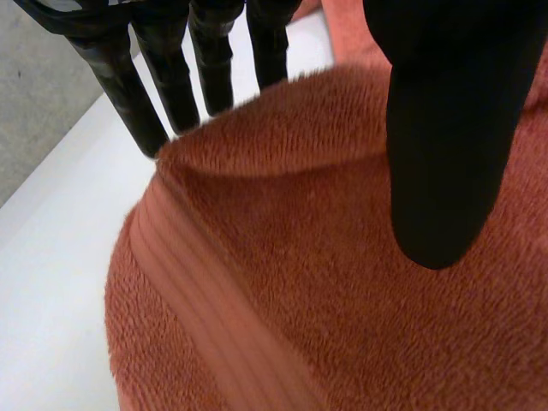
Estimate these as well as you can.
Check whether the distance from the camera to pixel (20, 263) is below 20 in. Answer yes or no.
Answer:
yes
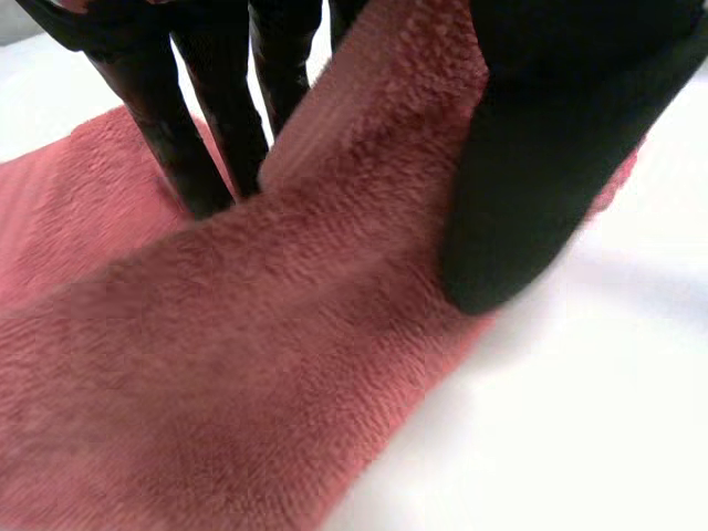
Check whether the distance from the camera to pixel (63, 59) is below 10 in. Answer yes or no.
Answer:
no
